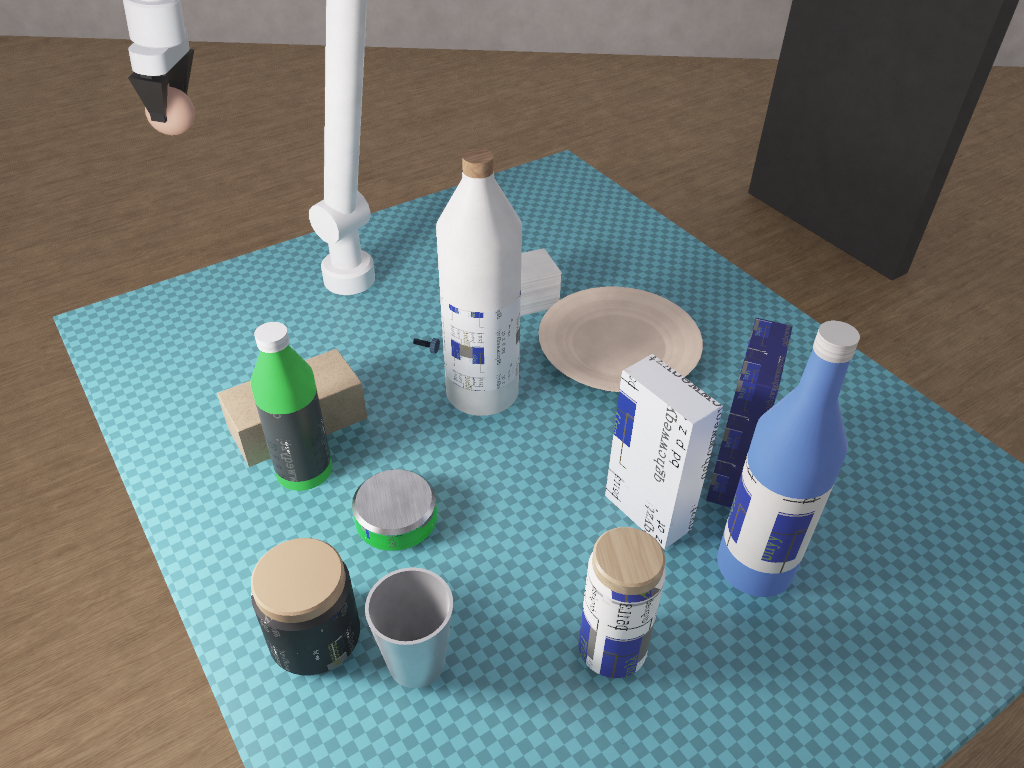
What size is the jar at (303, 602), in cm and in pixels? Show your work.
Actual size ≈ 12.1 cm
Endpoints: (290, 540), (319, 673)
Size in pixels = √((319 − 290)² + (673 − 540)²) = 136 px
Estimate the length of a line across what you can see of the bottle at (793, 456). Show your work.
Actual size ≈ 7.3 cm
Endpoints: (752, 440), (837, 474)
Size in pixels = √((837 − 752)² + (474 − 440)²) = 92 px
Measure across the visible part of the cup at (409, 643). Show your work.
Actual size ≈ 10.6 cm
Endpoints: (409, 568), (409, 687)
Size in pixels = 687 − 568 = 119 px
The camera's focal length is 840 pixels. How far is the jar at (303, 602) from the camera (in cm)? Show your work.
Depth = focal length × actual size ÷ size in pixels = 840 × 12.1 ÷ 136 = 74.7 cm
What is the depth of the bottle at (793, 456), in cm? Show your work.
Depth = focal length × actual size ÷ size in pixels = 840 × 7.3 ÷ 92 = 66.7 cm
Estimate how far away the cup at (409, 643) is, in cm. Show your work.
Depth = focal length × actual size ÷ size in pixels = 840 × 10.6 ÷ 119 = 74.8 cm
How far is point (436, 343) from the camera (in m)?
1.058
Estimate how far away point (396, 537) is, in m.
0.828
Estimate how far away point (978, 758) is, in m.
1.351
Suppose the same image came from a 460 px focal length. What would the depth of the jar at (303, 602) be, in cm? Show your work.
Depth = focal length × actual size ÷ size in pixels = 460 × 12.1 ÷ 136 = 40.9 cm
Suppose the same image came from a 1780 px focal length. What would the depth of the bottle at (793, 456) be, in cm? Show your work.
Depth = focal length × actual size ÷ size in pixels = 1780 × 7.3 ÷ 92 = 141.2 cm
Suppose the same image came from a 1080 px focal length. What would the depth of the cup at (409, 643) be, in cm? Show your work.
Depth = focal length × actual size ÷ size in pixels = 1080 × 10.6 ÷ 119 = 96.2 cm
